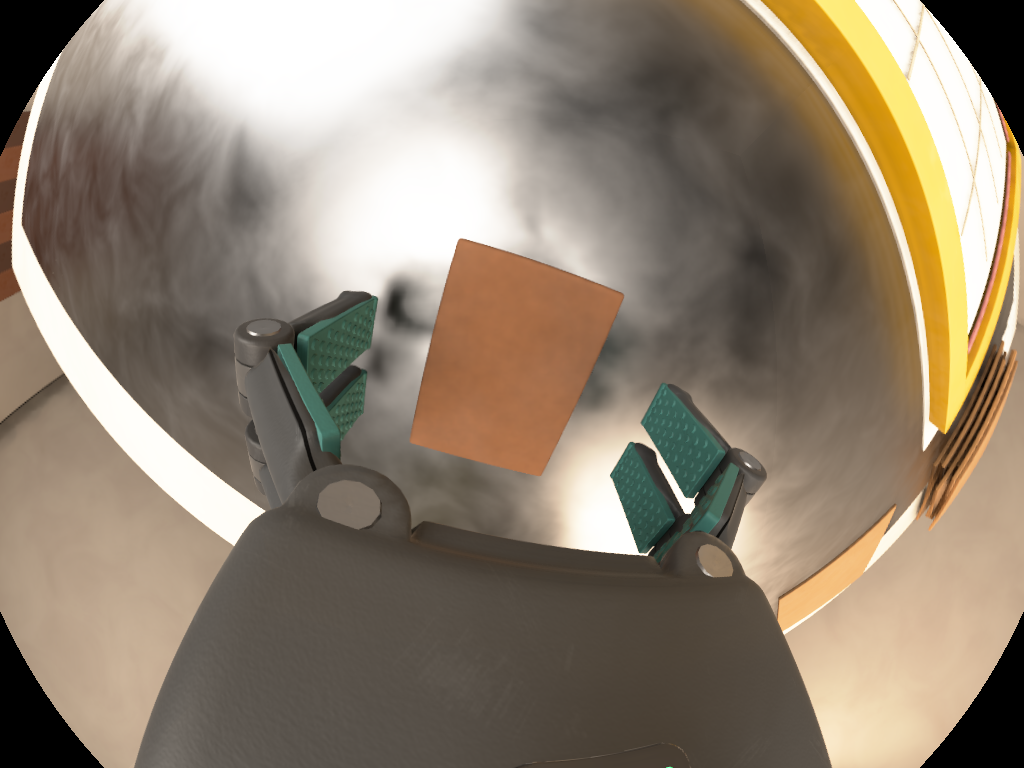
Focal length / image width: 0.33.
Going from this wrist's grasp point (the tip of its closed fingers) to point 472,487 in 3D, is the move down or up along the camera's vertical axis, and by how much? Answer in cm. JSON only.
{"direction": "down", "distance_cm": 5.1}

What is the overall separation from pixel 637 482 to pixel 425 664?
0.388 feet

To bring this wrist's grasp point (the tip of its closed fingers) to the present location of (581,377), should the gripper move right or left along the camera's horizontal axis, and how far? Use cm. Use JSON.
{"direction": "right", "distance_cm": 3.1}

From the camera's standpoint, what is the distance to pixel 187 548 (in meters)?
0.938

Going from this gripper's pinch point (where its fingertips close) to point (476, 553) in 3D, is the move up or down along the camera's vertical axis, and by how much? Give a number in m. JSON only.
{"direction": "down", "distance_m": 0.016}

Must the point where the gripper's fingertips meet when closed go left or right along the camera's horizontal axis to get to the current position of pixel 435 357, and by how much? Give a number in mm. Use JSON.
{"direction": "left", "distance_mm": 31}

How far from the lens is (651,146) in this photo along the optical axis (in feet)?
0.336

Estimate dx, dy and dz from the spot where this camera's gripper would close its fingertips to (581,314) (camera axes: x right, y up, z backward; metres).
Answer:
(0.029, 0.033, -0.003)

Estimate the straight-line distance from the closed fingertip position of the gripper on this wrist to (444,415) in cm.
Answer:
4.0

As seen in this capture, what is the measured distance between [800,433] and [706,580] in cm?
20.9

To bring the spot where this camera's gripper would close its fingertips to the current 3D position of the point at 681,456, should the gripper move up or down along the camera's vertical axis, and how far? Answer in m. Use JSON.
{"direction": "down", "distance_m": 0.019}

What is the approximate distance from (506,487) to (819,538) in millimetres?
374

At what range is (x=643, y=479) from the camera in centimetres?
11.9

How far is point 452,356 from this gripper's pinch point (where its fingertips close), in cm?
3.1

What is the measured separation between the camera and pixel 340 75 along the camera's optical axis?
0.085m

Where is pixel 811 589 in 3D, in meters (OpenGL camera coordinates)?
(0.469, -0.322, -0.307)

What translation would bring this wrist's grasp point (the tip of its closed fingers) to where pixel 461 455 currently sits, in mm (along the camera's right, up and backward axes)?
(-24, -30, -35)

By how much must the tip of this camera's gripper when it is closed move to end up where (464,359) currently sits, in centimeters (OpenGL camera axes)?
(-1.9, 1.6, -1.2)

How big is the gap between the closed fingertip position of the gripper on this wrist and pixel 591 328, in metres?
0.044

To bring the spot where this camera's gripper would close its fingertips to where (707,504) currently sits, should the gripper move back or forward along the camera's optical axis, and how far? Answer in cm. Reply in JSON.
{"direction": "back", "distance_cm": 6.6}
